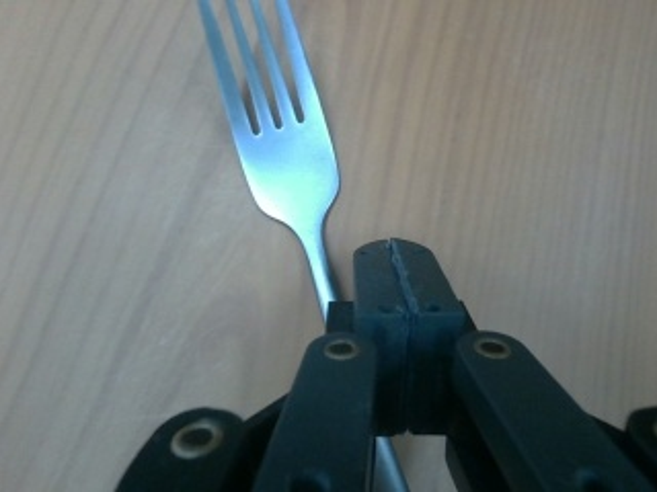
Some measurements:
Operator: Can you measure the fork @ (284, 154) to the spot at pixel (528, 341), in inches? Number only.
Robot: 3.1
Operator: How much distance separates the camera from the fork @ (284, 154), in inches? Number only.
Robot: 4.6
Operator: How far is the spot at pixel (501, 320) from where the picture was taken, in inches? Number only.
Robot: 4.4
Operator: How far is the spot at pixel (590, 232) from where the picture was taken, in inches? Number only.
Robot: 4.5
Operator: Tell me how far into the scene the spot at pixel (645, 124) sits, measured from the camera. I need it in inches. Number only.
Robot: 4.7
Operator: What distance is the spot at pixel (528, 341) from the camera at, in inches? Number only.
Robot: 4.3
